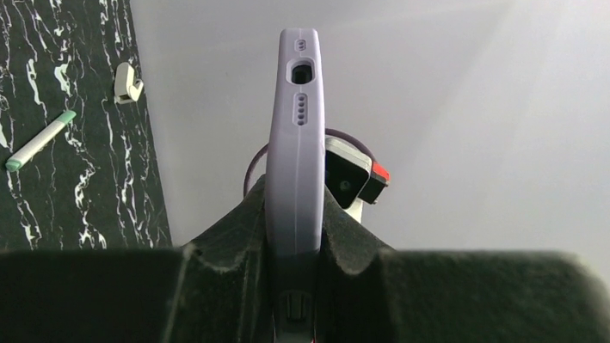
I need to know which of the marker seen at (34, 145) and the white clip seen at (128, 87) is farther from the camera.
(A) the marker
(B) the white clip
B
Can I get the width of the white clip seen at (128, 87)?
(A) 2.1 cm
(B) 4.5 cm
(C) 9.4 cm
B
